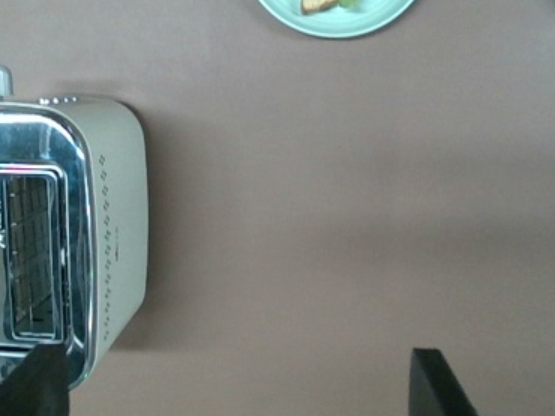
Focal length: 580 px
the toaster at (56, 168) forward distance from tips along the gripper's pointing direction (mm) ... 307
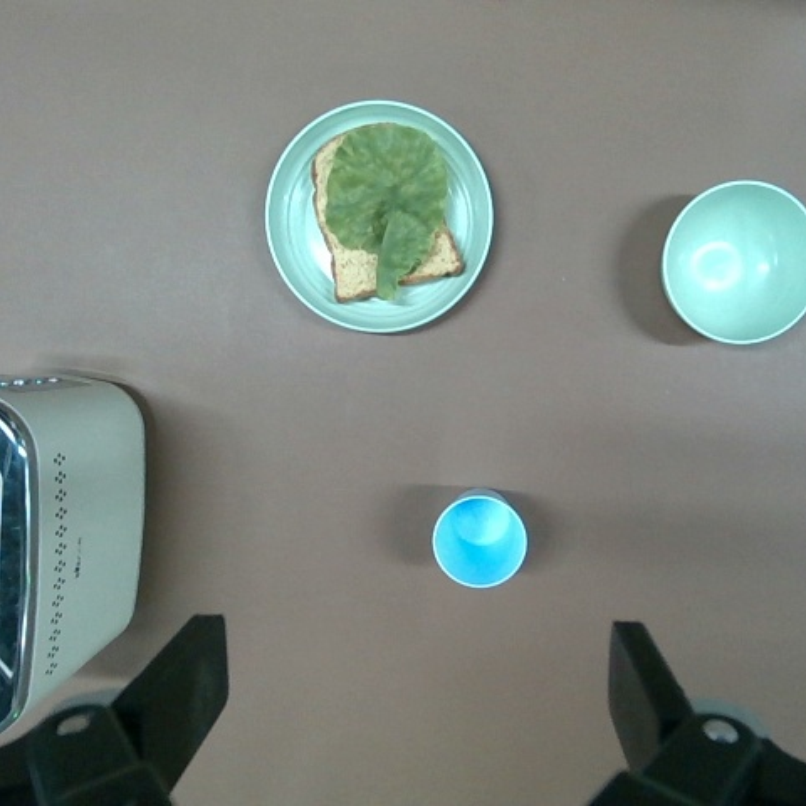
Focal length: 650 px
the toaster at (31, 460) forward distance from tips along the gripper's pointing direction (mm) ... 273
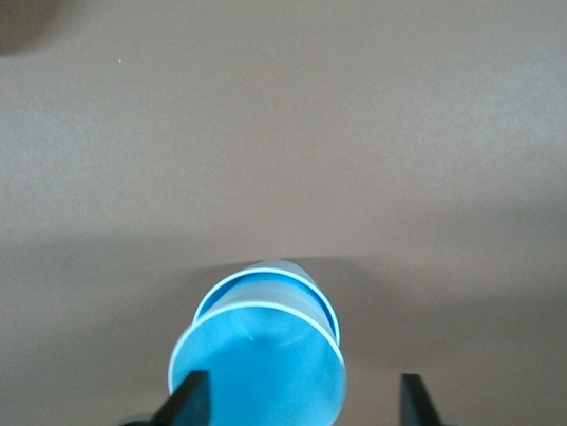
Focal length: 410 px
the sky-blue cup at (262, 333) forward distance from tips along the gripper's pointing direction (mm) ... 109
